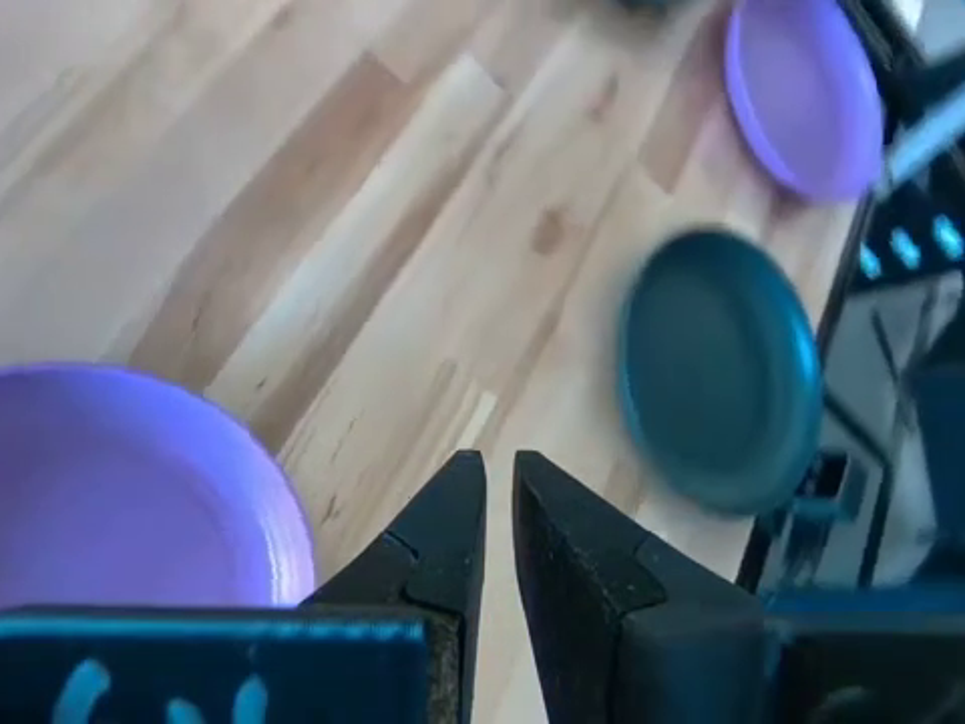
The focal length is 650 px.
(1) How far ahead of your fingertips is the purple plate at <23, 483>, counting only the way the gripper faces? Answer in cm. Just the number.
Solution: 12.8
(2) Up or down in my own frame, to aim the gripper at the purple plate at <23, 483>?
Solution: down
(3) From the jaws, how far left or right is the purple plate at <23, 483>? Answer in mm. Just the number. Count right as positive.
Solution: -179
